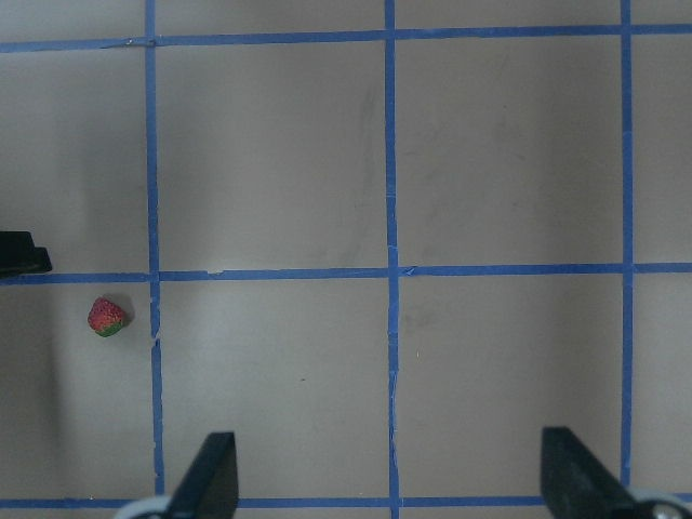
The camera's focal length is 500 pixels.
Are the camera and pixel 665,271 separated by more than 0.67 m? nope
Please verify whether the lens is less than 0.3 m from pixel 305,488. nope
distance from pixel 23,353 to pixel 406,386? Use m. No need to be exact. around 0.40 m
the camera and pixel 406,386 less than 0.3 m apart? nope
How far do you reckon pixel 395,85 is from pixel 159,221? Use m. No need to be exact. around 0.27 m
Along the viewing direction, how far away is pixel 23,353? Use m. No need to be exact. around 0.52 m
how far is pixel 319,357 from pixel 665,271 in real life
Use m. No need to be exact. around 0.36 m
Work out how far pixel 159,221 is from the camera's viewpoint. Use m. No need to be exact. around 0.51 m
